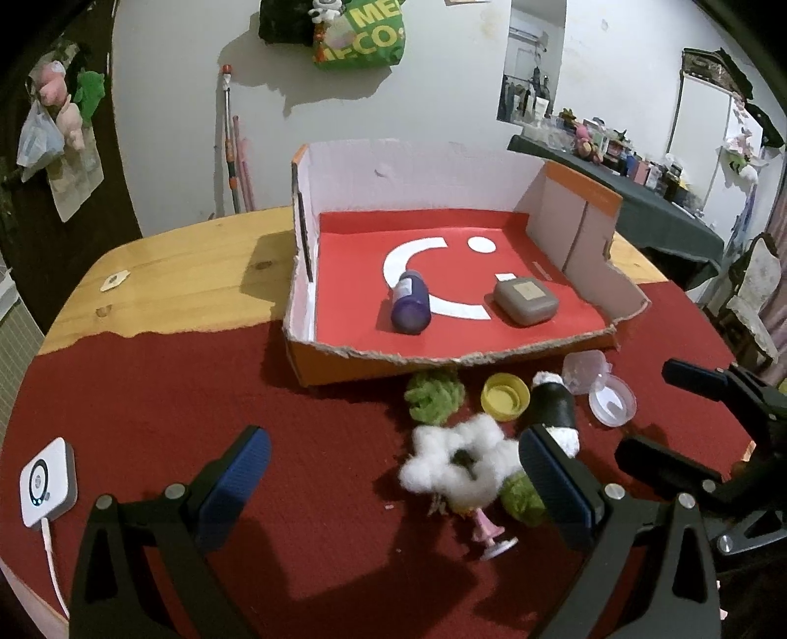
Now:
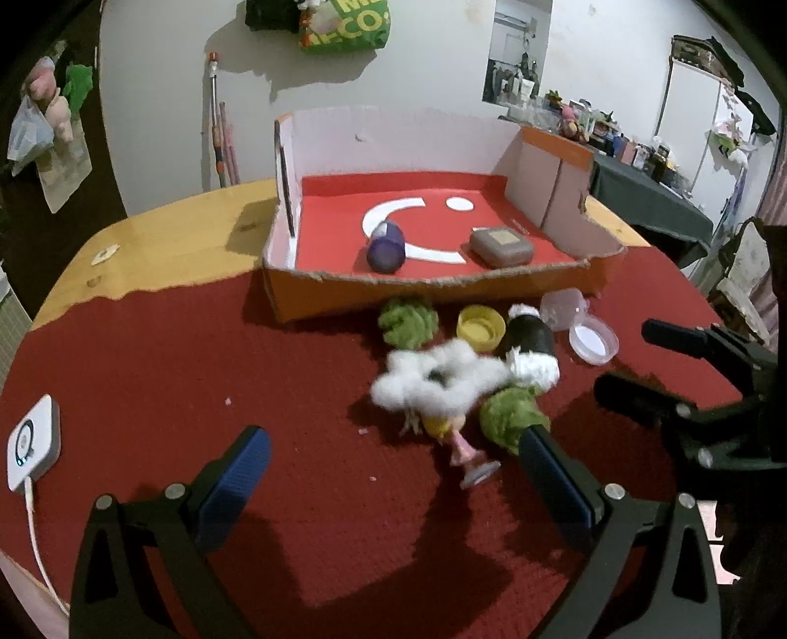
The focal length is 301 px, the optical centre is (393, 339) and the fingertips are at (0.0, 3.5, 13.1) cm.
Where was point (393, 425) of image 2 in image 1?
[420, 505]
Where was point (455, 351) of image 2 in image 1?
[480, 428]
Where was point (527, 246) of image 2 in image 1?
[551, 300]
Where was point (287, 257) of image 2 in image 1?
[306, 312]
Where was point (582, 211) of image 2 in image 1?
[606, 258]
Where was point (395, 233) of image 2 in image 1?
[420, 290]
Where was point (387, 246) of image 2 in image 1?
[412, 309]
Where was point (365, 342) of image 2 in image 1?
[390, 411]
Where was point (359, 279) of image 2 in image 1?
[387, 358]
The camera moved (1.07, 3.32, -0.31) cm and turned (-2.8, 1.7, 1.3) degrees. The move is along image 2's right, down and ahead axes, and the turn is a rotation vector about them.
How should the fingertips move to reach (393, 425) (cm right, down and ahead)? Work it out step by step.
Match in image 1: (420, 505)
Lens distortion: too large to triangulate
Estimated depth ≈ 14.7 cm
Right of the camera = (x − centre x) × depth / focal length = (393 − 393) × 14.7 / 301 = 0.0 cm
Down from the camera = (y − centre y) × depth / focal length = (425 − 339) × 14.7 / 301 = 4.2 cm
From the fingertips = (right, down, depth) − fingertips = (0.0, 4.2, 14.7) − (0.0, 3.5, 13.1) = (0.0, 0.7, 1.6) cm
Is that point where the fingertips would close? maybe
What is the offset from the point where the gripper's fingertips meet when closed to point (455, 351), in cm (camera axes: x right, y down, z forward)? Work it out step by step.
Match in image 1: (480, 428)
Lens distortion: too large to triangulate
Estimated depth ≈ 15.6 cm
Right of the camera = (x − centre x) × depth / focal length = (455 − 393) × 15.6 / 301 = 3.2 cm
Down from the camera = (y − centre y) × depth / focal length = (351 − 339) × 15.6 / 301 = 0.6 cm
From the fingertips = (right, down, depth) − fingertips = (3.2, 0.6, 15.6) − (0.0, 3.5, 13.1) = (3.2, -2.9, 2.5) cm
Is that point where the fingertips would close? no
